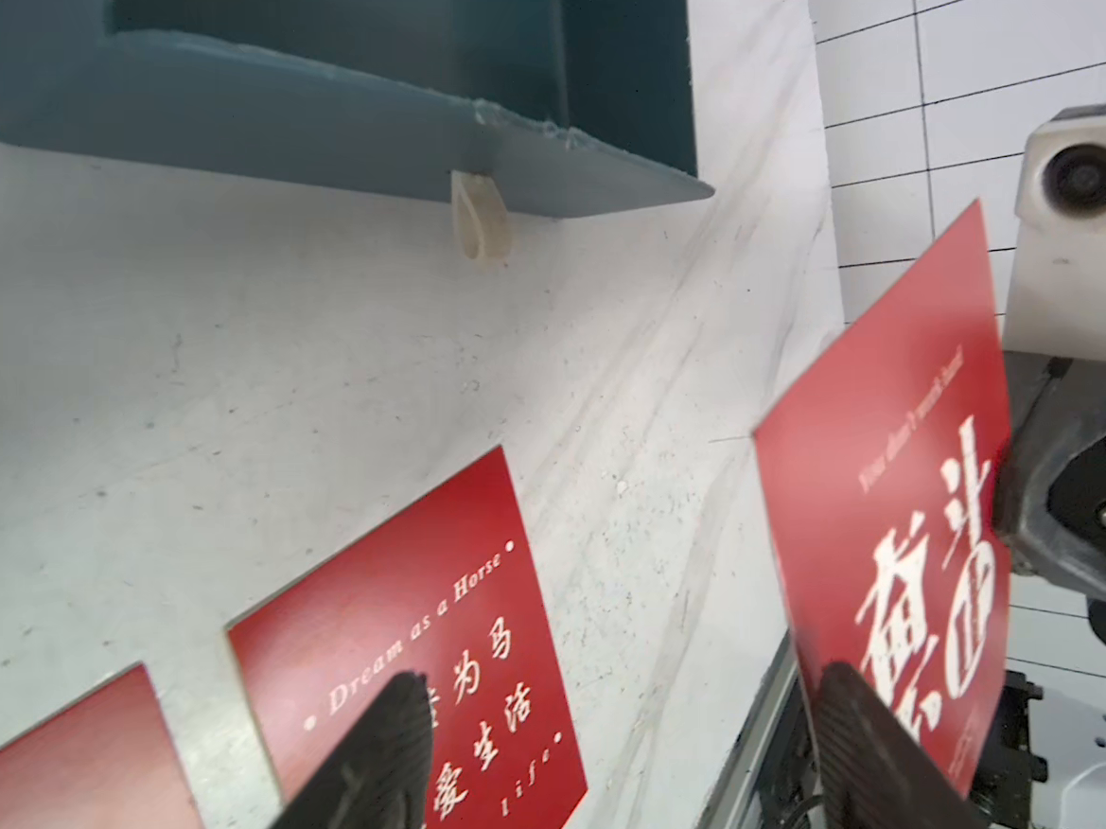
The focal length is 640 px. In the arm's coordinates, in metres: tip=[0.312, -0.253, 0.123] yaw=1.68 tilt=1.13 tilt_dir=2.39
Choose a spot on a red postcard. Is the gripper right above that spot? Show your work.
Red postcard: at (884, 435)
Where the gripper would land: (229, 598)
Gap right in the picture ≈ 0.033 m
Gap up in the picture ≈ 0.035 m
Picture right, in the arm's axes = (cos(yaw), sin(yaw)) = (cos(1.68), sin(1.68)) = (-0.109, 0.994)
Picture up, in the arm's axes = (-sin(yaw), cos(yaw)) = (-0.994, -0.109)
Move = gap right × picture right + gap up × picture up = 0.033 × (-0.109, 0.994) + 0.035 × (-0.994, -0.109) = (-0.038, 0.029) m
New position = tip + move = (0.312, -0.253) + (-0.038, 0.029) = (0.274, -0.224) m
Length of the move = √((-0.038)² + 0.029²) = 0.048 m
Lined up (within 0.02 m)? 0.048 ≥ 0.02, so no
